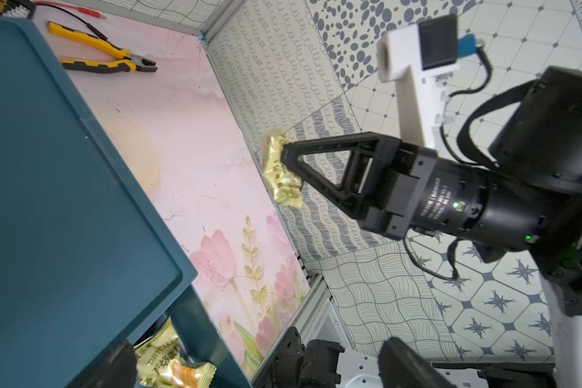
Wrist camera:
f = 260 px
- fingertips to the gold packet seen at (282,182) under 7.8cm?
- No.
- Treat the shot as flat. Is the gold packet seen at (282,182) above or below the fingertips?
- Above.
